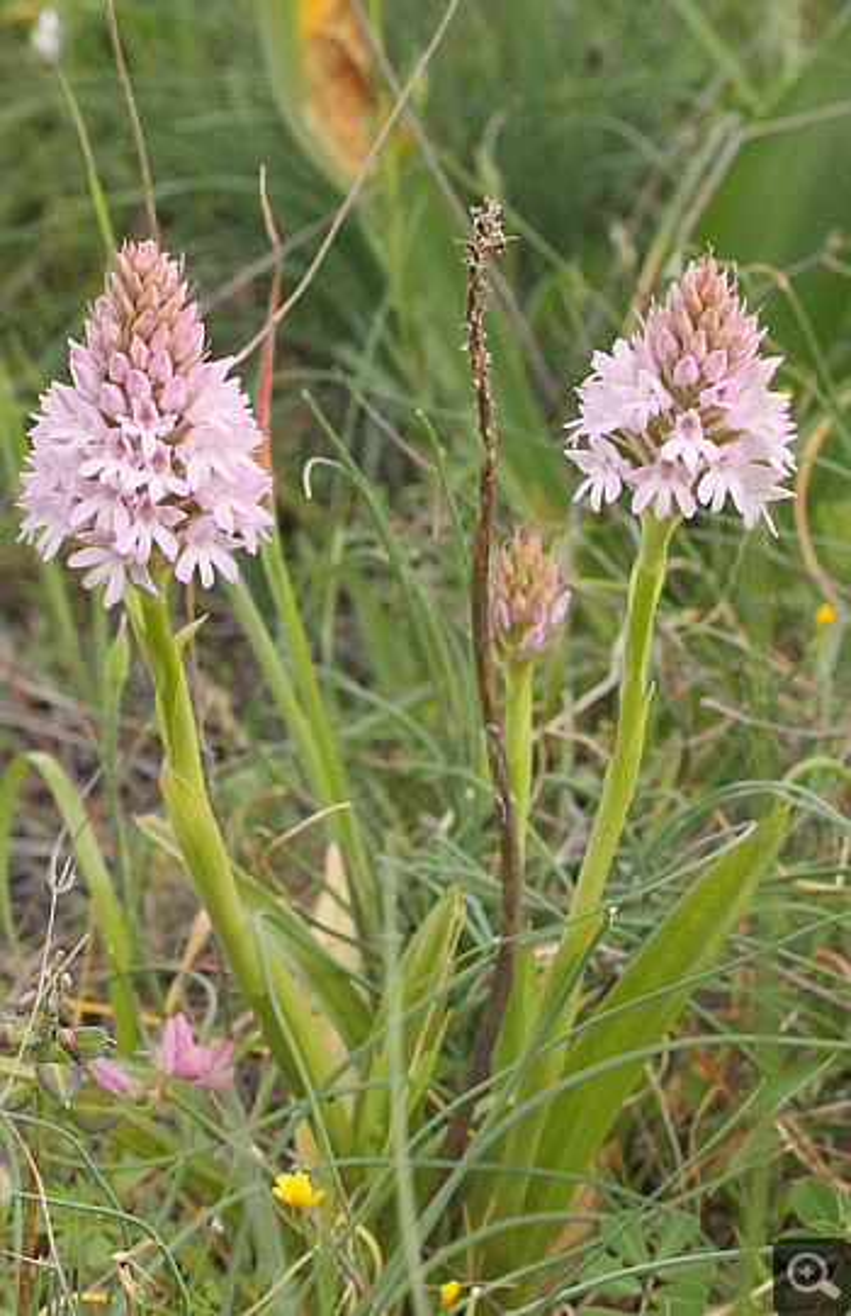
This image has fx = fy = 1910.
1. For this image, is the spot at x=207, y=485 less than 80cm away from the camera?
Yep.
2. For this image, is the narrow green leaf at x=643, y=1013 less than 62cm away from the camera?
Yep.
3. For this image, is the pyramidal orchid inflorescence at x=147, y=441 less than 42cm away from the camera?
Yep.
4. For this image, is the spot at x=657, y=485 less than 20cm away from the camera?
Nope.
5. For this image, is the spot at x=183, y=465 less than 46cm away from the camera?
Yep.
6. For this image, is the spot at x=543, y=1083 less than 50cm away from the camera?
Yep.
